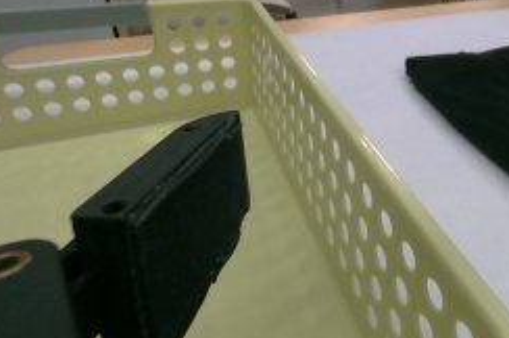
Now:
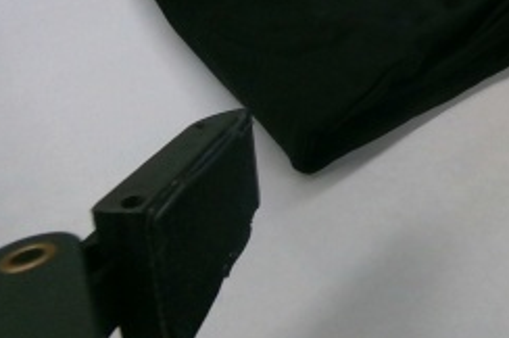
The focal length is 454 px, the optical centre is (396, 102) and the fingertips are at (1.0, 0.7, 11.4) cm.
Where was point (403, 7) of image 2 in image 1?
out of view
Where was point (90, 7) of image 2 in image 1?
[388, 101]
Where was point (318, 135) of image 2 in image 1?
out of view
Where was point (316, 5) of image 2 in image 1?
out of view
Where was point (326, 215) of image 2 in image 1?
out of view
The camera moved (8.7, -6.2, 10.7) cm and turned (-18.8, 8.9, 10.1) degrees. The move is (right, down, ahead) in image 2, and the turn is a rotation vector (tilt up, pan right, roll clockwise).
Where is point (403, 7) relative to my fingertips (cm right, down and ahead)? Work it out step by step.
In image 1: out of view, so can't triangulate
Depth ~ 20.4 cm
Right of the camera = (x - centre x) * depth / focal length = (403 - 396) * 20.4 / 454 = 0.3 cm
Down from the camera = (y - centre y) * depth / focal length = (7 - 102) * 20.4 / 454 = -4.3 cm
From the fingertips = (right, down, depth) - fingertips = (0.3, -4.3, 20.4) - (1.0, 0.7, 11.4) = (-0.7, -5.0, 9.0) cm
Between the fingers? no
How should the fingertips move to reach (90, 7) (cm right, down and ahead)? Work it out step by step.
In image 1: (388, 101)
Lens distortion: small
With the camera's turn undone = (388, 101) rotated by (18.8, -8.9, -10.1) degrees = (300, -46)
Disparity in x = 300 - 90 = 210 px
Pixels from centre = 300 - 396 = -96 px
Depth = (focal length * move right - pixels from centre * move ahead) / disparity = (454 * 8.7 - (-96) * 10.7) / 210 = (3949.8 - (-1027.2)) / 210 = 4977 / 210 = 23.7 cm
Right of the camera ~ -16.2 cm
Down from the camera ~ -5.0 cm
From the fingertips = (right, down, depth) - fingertips = (-16.2, -5.0, 23.7) - (1.0, 0.7, 11.4) = (-17.2, -5.7, 12.3) cm
Between the fingers? no
